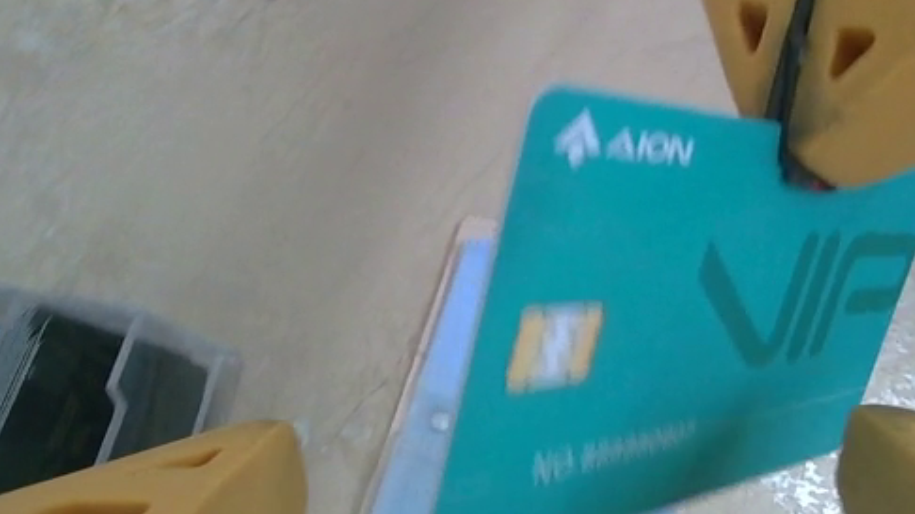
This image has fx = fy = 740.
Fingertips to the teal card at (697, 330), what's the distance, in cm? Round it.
2 centimetres.
